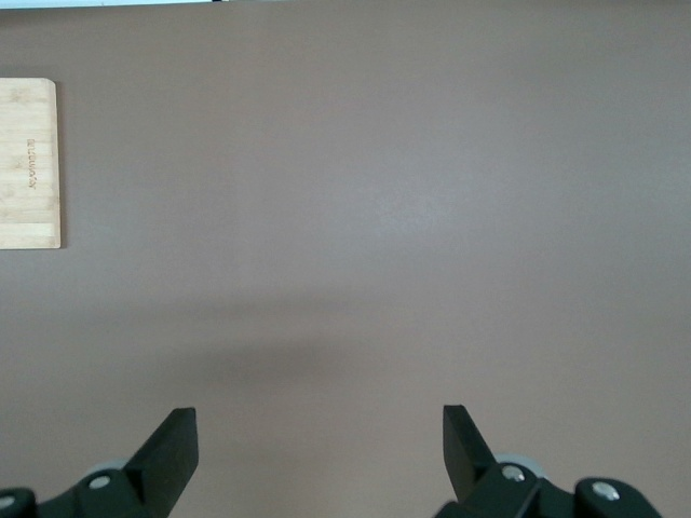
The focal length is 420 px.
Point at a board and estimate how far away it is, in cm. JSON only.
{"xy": [29, 175], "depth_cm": 58.4}
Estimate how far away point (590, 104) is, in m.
0.60
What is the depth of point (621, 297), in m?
0.61
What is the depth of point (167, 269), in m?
0.61
